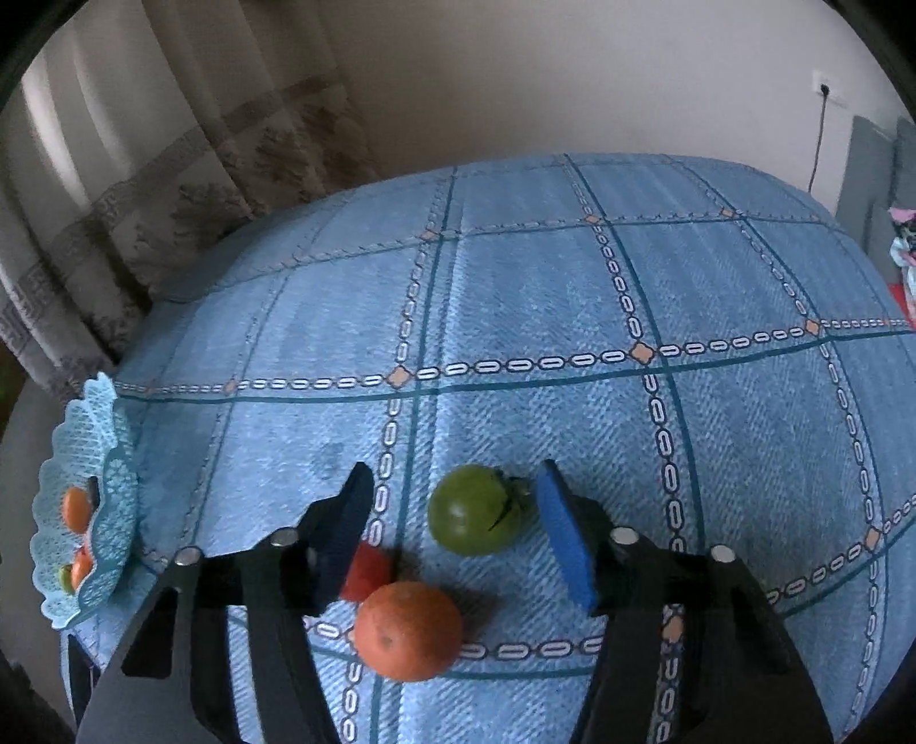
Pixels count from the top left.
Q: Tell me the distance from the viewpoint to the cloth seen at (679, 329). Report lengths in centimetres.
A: It's 16.0 centimetres away.
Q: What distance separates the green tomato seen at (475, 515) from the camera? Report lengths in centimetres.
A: 11.3 centimetres from the camera.
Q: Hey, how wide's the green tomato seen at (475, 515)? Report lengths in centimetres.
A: About 3.4 centimetres across.
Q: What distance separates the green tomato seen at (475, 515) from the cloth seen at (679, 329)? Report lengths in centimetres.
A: Straight line: 14.2 centimetres.
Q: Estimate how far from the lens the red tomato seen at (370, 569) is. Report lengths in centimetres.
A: Maybe 11.4 centimetres.
